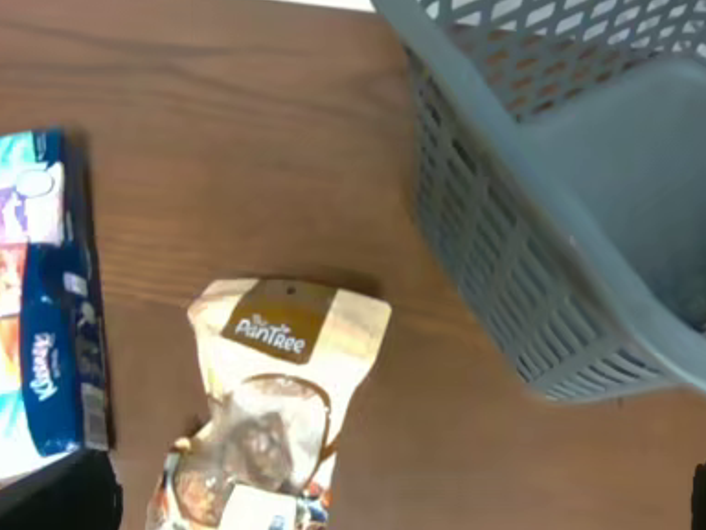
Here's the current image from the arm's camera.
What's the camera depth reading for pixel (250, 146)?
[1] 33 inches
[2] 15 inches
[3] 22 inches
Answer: [3] 22 inches
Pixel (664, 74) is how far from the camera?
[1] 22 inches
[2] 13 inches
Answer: [1] 22 inches
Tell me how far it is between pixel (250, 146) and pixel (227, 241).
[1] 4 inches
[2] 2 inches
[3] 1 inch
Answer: [1] 4 inches
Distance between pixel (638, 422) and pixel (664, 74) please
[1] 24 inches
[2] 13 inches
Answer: [2] 13 inches
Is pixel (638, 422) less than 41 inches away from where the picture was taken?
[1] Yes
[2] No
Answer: [1] Yes
